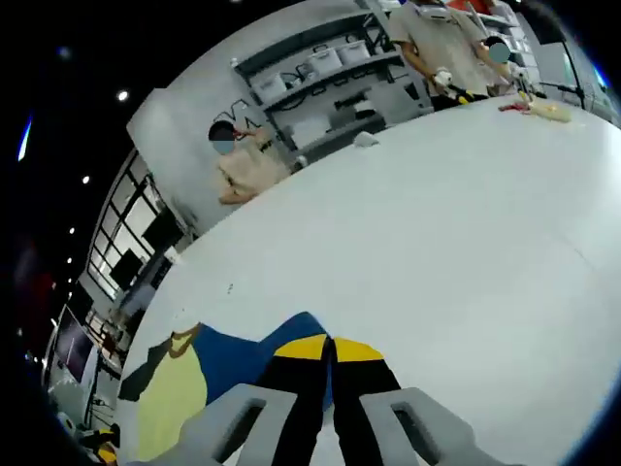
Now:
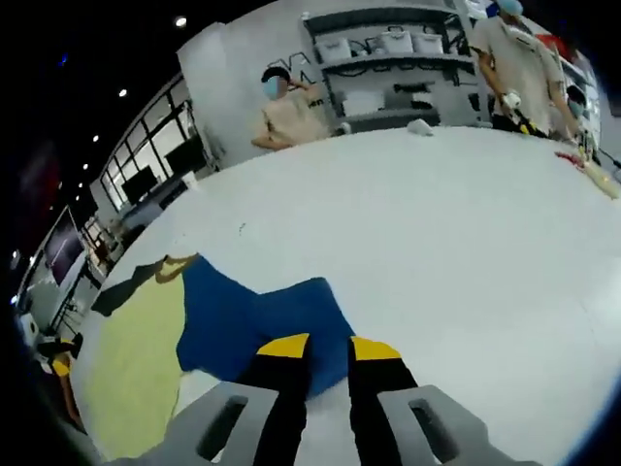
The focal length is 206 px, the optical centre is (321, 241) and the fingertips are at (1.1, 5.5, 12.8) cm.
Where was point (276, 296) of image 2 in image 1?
[272, 338]
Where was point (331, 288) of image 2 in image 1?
[315, 317]
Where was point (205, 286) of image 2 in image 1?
[214, 350]
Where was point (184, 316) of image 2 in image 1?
[205, 383]
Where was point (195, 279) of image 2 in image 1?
[204, 346]
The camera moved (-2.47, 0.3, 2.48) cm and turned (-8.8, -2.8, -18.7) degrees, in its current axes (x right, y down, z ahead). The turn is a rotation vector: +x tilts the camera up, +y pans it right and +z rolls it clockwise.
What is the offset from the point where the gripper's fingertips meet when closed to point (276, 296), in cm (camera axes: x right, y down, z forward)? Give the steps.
In image 1: (272, 338)
Lens distortion: too large to triangulate
Estimated depth ≈ 21.4 cm
Right of the camera ≈ -4.9 cm
Down from the camera ≈ 5.9 cm
Offset = (right, down, depth) - fingertips = (-4.9, 5.9, 21.4) - (1.1, 5.5, 12.8) = (-6.0, 0.4, 8.6) cm
Between the fingers? no
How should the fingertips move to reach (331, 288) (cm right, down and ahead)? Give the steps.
In image 1: (315, 317)
Lens distortion: too large to triangulate
Estimated depth ≈ 21.1 cm
Right of the camera = (x - centre x) · depth / focal length = (331 - 321) · 21.1 / 206 = 1.0 cm
Down from the camera = (y - centre y) · depth / focal length = (288 - 241) · 21.1 / 206 = 4.8 cm
Offset = (right, down, depth) - fingertips = (1.0, 4.8, 21.1) - (1.1, 5.5, 12.8) = (-0.1, -0.7, 8.3) cm
Between the fingers? no
